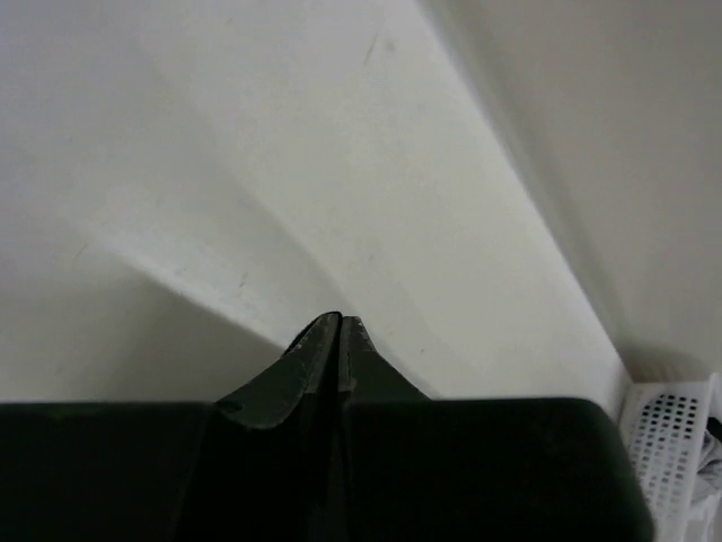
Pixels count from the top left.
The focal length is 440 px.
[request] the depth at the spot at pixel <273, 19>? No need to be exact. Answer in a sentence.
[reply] Seen from the camera, the spot at pixel <273, 19> lies at a depth of 241mm.
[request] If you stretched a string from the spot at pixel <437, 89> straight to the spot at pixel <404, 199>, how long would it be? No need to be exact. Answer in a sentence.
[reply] The Euclidean distance from the spot at pixel <437, 89> to the spot at pixel <404, 199> measures 92mm.
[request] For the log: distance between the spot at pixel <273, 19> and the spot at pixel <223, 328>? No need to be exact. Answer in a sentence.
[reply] distance from the spot at pixel <273, 19> to the spot at pixel <223, 328> is roughly 171mm
